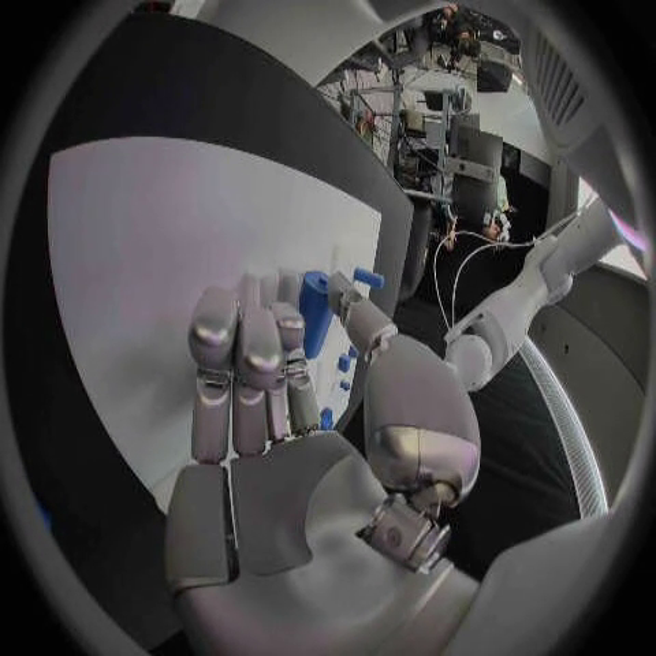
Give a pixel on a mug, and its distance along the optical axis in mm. Not in this picture.
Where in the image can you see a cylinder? <316, 304>
